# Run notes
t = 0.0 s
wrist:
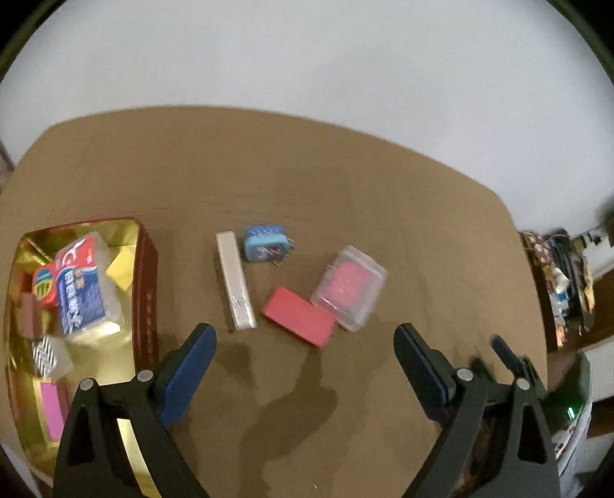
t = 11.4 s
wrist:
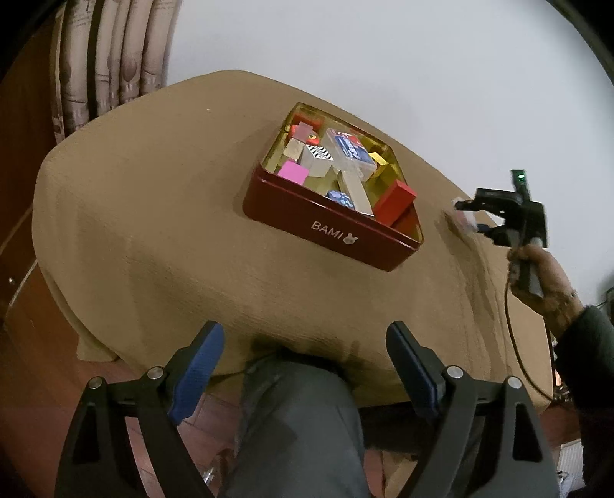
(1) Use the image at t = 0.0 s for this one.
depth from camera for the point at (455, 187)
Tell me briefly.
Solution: Looks like 0.385 m.
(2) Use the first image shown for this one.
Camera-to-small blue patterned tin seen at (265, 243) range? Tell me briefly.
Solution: Looks like 0.193 m.
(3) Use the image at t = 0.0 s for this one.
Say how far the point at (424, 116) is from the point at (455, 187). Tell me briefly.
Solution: They're about 0.162 m apart.
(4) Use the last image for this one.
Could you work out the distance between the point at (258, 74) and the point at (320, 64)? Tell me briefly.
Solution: Around 0.206 m.
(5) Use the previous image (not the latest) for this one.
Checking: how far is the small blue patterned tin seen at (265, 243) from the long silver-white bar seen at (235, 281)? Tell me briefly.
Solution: I get 0.040 m.
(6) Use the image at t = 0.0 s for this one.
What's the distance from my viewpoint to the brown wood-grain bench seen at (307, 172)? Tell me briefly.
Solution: 0.279 m, roughly.
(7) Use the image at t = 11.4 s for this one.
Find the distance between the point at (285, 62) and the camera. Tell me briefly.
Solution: The depth is 0.515 m.
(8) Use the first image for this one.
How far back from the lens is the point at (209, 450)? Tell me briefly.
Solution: About 0.135 m.
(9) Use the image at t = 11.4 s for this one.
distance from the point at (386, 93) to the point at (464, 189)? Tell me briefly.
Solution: roughly 0.367 m
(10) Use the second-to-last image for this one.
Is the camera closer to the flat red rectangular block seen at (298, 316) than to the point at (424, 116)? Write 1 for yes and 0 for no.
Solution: 1
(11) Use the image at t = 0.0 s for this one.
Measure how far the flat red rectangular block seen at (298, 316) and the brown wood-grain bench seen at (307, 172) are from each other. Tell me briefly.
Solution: roughly 0.179 m
